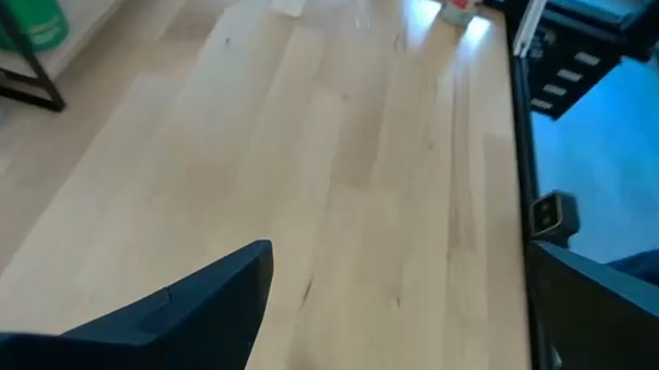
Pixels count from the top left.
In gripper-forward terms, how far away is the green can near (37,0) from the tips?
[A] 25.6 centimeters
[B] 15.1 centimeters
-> A
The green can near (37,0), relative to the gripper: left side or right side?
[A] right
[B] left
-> B
